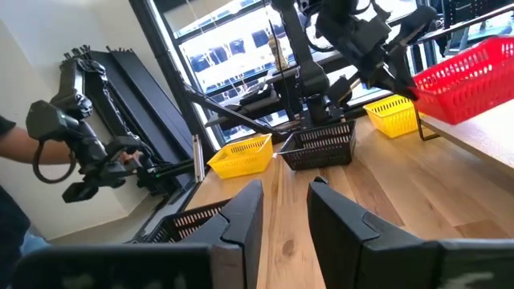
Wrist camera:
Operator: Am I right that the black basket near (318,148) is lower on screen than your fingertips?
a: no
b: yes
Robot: a
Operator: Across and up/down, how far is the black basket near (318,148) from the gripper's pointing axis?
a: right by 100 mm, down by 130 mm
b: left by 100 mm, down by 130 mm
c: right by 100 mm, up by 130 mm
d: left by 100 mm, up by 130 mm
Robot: a
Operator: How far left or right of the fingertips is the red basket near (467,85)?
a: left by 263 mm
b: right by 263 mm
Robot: b
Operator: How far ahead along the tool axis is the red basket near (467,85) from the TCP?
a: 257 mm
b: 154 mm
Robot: a
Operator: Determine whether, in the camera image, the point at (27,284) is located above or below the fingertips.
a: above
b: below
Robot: b
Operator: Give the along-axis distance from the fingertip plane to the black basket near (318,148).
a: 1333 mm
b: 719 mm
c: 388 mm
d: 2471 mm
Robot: c
